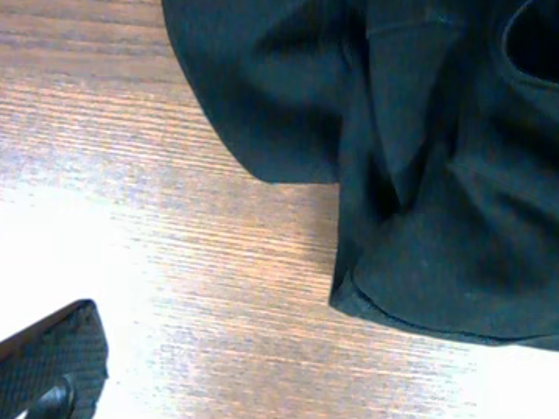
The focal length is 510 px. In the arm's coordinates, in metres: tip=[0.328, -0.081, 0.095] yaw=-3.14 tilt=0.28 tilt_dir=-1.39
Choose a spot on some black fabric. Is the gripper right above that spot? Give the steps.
Black fabric: pixel (527, 45)
Going straight down, the gripper lands at: (362, 200)
Gap right in the image ≈ 0.049 m
Gap up in the image ≈ 0.053 m
Image right, in the arm's axes = (cos(yaw), sin(yaw)) = (cos(-3.14), sin(-3.14)) = (-1.000, -0.002)
Image up, in the arm's axes = (-sin(yaw), cos(yaw)) = (0.002, -1.000)
Move = gap right · image right + gap up · image up = 0.049 · (-1.000, -0.002) + 0.053 · (0.002, -1.000) = (-0.049, -0.053) m
Target = tip + move = (0.328, -0.081) + (-0.049, -0.053) = (0.279, -0.134) m
Distance to move = √((-0.049)² + (-0.053)²) = 0.072 m
Lined up (within 0.02 m)? 0.072 ≥ 0.02, so no
